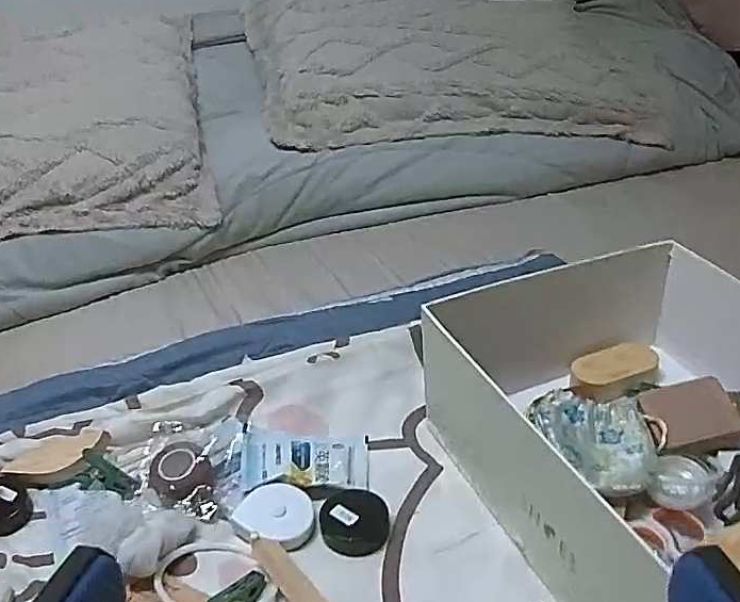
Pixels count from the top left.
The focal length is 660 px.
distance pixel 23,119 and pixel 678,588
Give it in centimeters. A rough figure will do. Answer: Roughly 89 cm in a straight line.
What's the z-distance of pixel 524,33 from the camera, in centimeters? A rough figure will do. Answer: About 104 cm.
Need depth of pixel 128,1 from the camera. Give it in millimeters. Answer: Maybe 989 mm.
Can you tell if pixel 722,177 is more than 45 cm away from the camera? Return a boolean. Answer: true
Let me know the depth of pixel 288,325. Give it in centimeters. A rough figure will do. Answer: 63 cm or so.
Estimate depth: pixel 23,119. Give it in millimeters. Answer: Maybe 759 mm.
